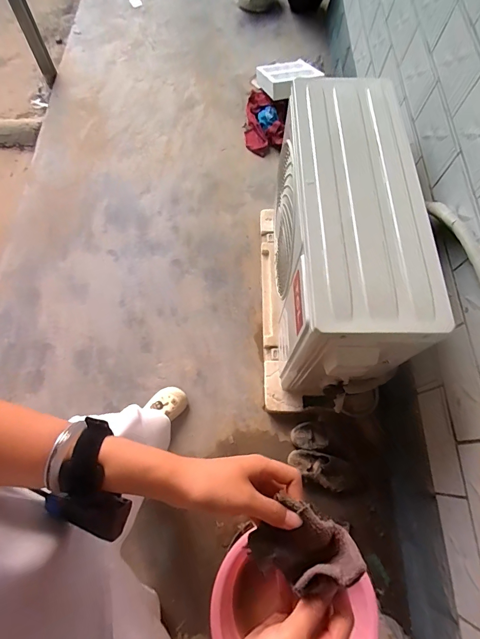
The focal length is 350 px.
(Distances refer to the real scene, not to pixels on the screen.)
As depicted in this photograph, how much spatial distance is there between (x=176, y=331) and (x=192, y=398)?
26.7 centimetres

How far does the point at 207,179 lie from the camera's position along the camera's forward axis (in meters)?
1.613

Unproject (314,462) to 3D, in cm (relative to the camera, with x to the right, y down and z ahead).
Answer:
(23.6, 45.6, 111.5)

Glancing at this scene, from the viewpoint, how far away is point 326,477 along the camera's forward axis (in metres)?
1.117

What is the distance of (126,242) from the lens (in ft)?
4.805

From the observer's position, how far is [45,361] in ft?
4.143

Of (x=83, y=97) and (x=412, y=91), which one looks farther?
(x=83, y=97)

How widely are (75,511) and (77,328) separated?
1124 mm

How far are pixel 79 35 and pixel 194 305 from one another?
6.462 feet

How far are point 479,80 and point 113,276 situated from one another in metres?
1.299

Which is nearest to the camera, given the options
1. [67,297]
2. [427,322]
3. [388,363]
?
[427,322]

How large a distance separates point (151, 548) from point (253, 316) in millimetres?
847

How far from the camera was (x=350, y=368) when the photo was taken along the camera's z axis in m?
0.805

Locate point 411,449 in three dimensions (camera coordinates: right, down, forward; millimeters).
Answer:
(532, 406, 1091)

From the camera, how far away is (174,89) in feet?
6.658

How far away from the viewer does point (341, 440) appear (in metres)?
1.197

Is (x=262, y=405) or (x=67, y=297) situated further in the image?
(x=67, y=297)

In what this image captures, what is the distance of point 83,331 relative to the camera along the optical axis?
1.328 meters

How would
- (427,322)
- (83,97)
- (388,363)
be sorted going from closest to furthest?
(427,322) < (388,363) < (83,97)

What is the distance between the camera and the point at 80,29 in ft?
6.837

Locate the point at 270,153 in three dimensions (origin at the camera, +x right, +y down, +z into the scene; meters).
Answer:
(0.149, -0.812, 1.717)

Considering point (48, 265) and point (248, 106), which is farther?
point (248, 106)

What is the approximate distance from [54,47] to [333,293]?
2.558 metres
